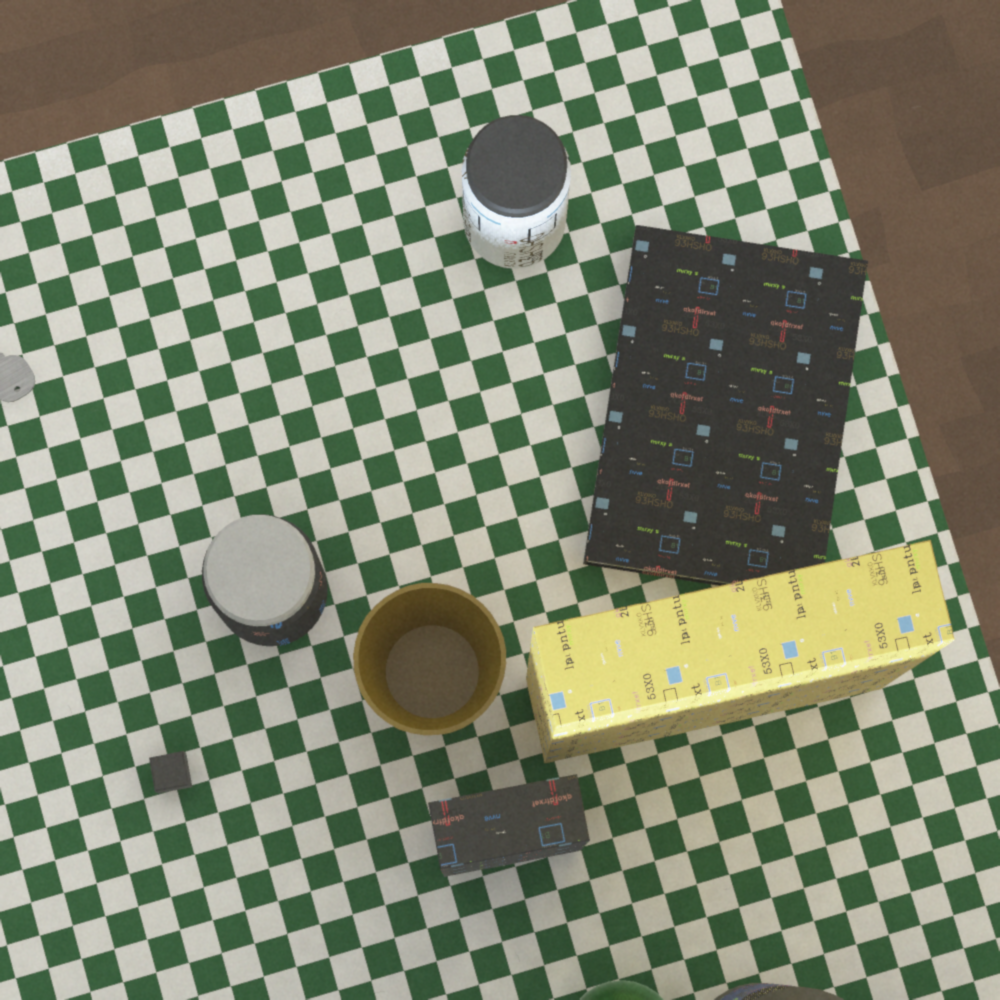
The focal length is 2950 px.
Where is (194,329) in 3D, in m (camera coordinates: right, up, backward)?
(-0.190, 0.106, -1.831)

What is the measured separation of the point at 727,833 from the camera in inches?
70.30

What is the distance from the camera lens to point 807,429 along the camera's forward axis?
1.802 meters

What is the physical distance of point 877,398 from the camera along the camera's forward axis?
182.7 centimetres

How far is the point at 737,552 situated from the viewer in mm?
1790

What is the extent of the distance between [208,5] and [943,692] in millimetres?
1197

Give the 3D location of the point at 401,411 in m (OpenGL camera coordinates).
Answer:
(-0.061, 0.055, -1.824)

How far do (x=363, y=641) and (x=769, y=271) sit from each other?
0.344 meters

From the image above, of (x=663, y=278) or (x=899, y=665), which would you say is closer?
(x=899, y=665)

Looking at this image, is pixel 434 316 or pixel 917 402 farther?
pixel 917 402

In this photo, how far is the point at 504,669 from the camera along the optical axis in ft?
5.632

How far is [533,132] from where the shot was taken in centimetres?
171.1

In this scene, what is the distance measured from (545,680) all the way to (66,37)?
136.2 centimetres

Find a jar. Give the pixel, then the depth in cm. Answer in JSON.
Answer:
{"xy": [515, 191], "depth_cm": 170.6}

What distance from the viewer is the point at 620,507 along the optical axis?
1.794 meters

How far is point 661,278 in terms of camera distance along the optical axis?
71.49 inches

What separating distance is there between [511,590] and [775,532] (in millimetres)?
165

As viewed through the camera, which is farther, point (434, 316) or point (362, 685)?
point (434, 316)
